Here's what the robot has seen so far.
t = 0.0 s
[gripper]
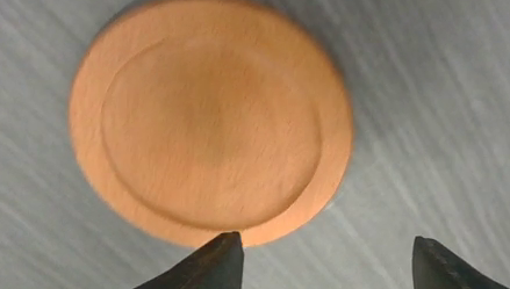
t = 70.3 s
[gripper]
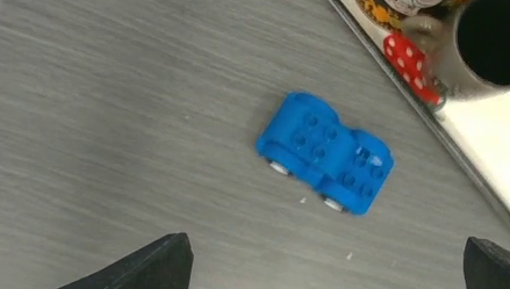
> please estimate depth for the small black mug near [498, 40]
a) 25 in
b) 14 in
b
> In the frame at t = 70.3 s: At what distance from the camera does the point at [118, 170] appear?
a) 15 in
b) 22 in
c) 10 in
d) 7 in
a
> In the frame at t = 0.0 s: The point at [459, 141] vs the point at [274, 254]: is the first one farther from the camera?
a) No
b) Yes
a
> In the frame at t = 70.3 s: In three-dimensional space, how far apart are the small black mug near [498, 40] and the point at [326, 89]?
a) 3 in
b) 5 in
b
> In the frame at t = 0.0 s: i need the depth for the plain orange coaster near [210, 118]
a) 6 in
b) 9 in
a
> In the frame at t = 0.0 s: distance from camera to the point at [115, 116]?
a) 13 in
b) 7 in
b
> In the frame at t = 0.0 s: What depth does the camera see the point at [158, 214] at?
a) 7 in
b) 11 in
a
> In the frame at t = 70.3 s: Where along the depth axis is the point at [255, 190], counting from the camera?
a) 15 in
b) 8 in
a
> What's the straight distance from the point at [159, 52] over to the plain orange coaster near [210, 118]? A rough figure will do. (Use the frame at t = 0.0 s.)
1 in
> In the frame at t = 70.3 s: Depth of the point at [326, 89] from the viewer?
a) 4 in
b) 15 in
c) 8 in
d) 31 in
b
